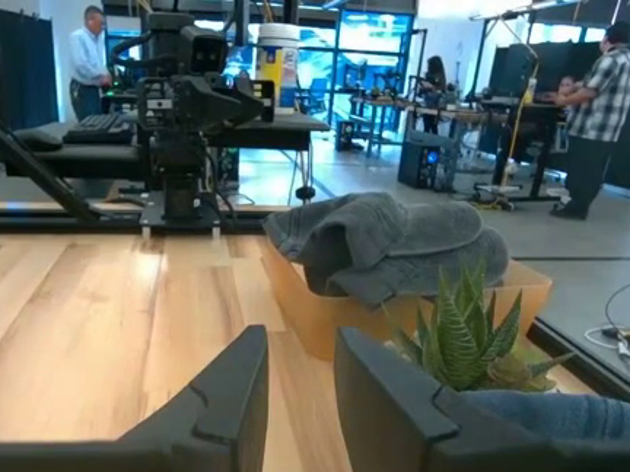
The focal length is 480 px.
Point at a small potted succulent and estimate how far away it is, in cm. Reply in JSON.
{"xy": [463, 348], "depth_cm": 28.1}
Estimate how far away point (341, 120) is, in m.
5.067
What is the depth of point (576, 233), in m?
3.602
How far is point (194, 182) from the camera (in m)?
0.742
